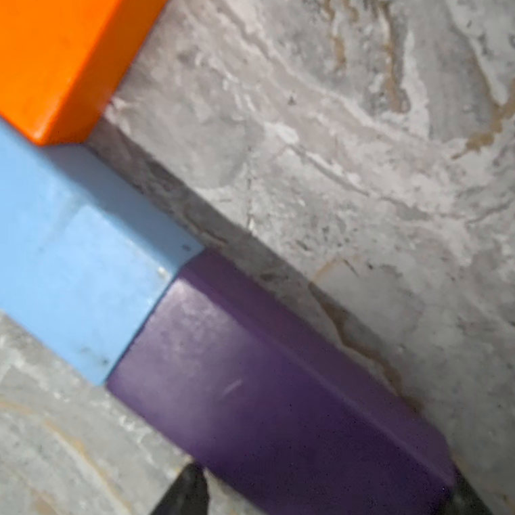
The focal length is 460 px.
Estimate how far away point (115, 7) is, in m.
0.072
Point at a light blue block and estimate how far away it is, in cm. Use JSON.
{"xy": [50, 235], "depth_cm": 8.0}
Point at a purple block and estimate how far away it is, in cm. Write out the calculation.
Position in the image: (226, 373)
Edge pixels: (231, 486), (339, 351)
Size in the image = √((339 − 231)² + (486 − 351)²) = 173 px
Actual size ≈ 3.1 cm
Distance = focal length × actual size / size in the image = 460 × 3.1 / 173 = 8.2 cm
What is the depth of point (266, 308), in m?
0.086
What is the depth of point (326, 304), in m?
0.092
